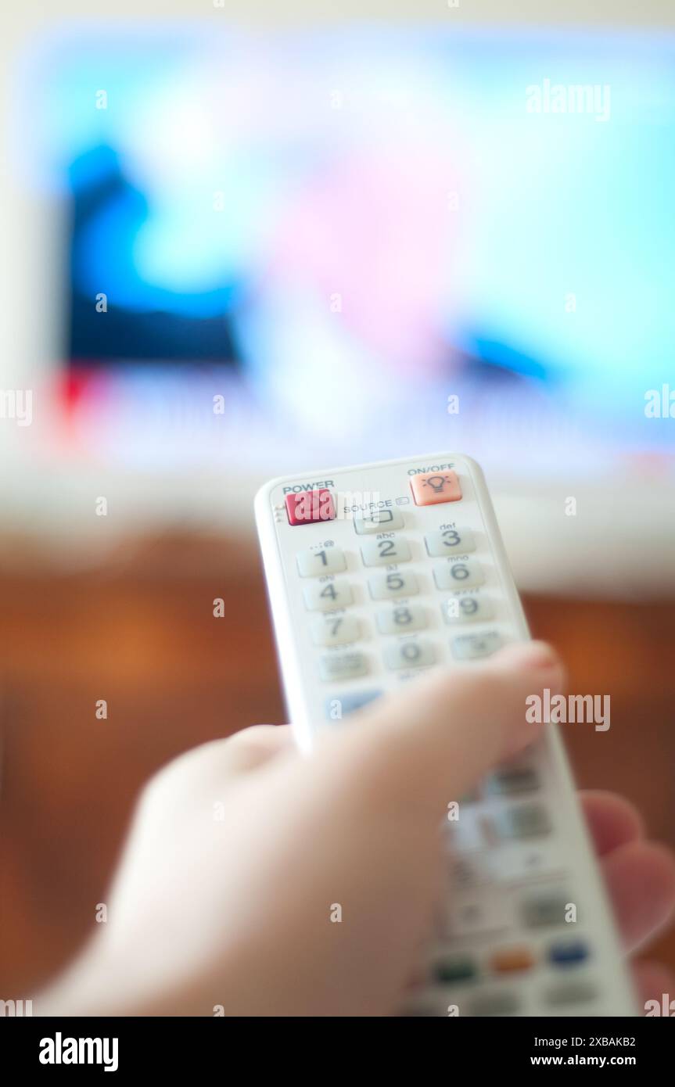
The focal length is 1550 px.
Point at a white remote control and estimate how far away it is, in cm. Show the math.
Pixel: (377, 636)
Edge pixels: (338, 471), (564, 1014)
Size in the image = √((564 - 338)² + (1014 - 471)²) = 588 px
True size ≈ 12.5 cm
Depth = focal length · true size / size in the image = 1550 · 12.5 / 588 = 33.0 cm
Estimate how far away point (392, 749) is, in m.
0.30
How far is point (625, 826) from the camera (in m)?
0.36
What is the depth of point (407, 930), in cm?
30.2
